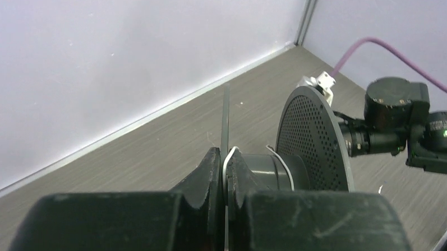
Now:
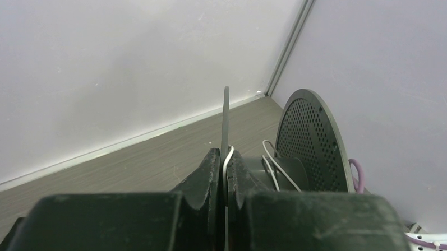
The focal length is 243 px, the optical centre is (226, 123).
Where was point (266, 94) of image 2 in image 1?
[296, 43]
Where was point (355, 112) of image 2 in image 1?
[407, 45]
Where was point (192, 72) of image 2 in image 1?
[211, 28]
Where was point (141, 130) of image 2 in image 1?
[168, 100]
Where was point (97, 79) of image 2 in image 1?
[113, 49]
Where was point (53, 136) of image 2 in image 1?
[82, 116]
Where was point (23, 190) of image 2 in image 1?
[67, 170]
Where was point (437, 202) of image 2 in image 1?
out of view
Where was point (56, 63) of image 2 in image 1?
[67, 35]
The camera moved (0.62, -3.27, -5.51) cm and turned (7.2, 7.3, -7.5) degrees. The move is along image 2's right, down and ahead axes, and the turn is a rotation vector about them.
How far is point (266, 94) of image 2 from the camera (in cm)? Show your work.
Same point in image 1: (296, 43)
Lens distortion: small
Corrected for the turn = (296, 43) rotated by (-7.2, -7.3, 7.5) degrees = (269, 85)
Shift in y = 85 - 94 = -9 px, too small to triangulate
Estimated depth: about 113.6 cm
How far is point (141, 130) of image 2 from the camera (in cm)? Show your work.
Same point in image 1: (168, 100)
Lens distortion: small
Corrected for the turn = (168, 100) rotated by (-7.2, -7.3, 7.5) degrees = (136, 121)
Shift in y = 121 - 130 = -9 px, too small to triangulate
Estimated depth: about 82.1 cm
